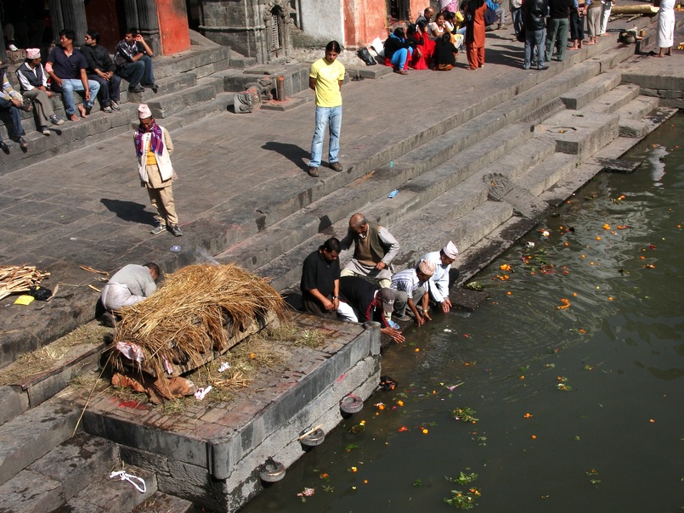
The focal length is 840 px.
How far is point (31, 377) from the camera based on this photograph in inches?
275

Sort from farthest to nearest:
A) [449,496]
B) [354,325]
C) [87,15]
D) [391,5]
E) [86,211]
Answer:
[391,5] > [87,15] > [86,211] > [354,325] > [449,496]

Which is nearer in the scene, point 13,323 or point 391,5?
point 13,323

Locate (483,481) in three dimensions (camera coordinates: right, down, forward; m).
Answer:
(1.18, 1.88, 6.94)

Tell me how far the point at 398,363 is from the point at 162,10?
9.58 metres

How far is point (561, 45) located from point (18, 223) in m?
12.0

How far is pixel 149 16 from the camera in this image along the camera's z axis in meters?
15.1

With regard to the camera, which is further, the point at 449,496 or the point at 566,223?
the point at 566,223

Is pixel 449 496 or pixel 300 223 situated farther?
pixel 300 223

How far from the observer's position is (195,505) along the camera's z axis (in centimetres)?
676

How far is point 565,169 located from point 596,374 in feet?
19.1

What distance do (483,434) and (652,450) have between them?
1459mm

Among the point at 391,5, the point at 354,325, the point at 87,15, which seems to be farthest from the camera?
the point at 391,5

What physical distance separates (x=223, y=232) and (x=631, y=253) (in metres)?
5.31

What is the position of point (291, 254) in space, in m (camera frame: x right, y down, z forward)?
(-0.58, -0.02, 9.67)

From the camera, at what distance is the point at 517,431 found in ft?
24.7

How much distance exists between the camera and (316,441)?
7.30 meters

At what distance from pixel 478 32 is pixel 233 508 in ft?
41.8

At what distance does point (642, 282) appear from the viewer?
1012 centimetres

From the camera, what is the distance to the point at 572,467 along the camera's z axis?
23.4 feet

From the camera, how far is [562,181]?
13.4m

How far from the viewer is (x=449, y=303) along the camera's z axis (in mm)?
9529

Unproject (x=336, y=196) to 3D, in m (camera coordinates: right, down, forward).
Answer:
(-0.08, -0.79, 11.01)
